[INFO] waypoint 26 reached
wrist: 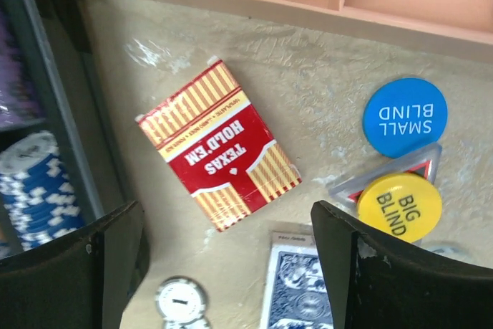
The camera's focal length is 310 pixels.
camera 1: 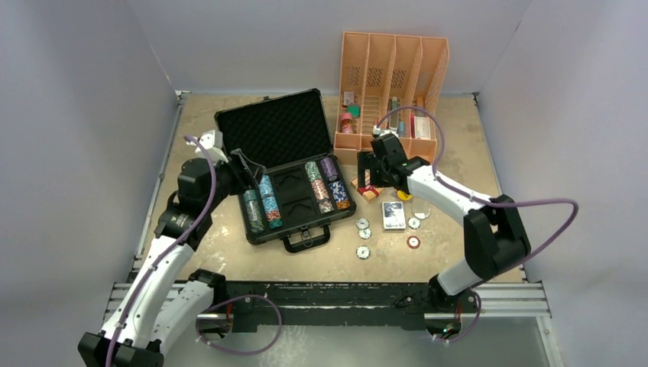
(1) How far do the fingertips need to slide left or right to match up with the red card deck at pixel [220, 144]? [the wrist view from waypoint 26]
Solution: left by 0.5 cm
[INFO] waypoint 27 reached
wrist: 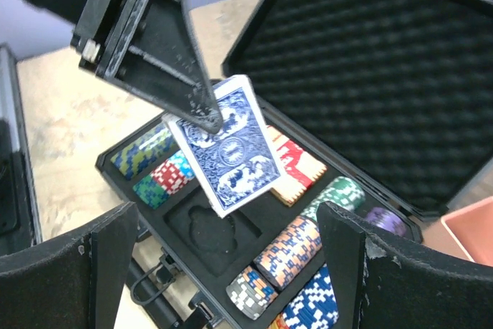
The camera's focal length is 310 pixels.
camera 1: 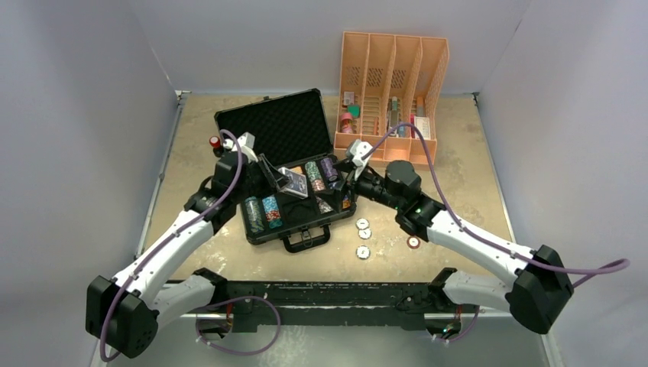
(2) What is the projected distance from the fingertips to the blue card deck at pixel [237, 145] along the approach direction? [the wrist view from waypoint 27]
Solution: 8.7 cm
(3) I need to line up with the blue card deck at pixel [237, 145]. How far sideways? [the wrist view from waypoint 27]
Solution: right by 0.7 cm
